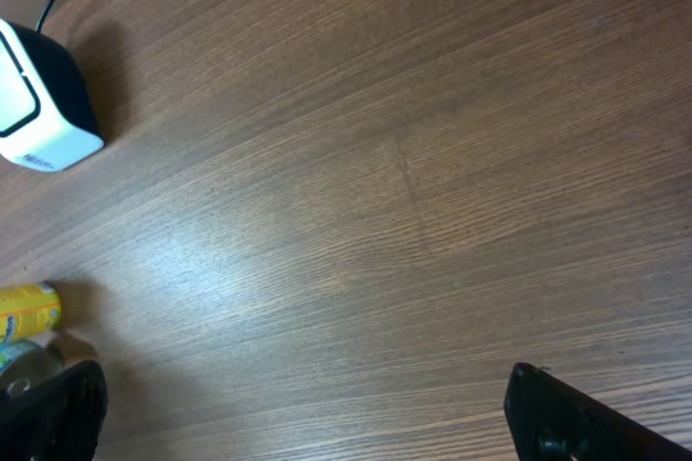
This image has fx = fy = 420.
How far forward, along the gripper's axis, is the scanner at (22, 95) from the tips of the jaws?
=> 31.9 centimetres
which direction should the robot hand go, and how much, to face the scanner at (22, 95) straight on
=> 26.1 centimetres to the left, then 2.7 centimetres up
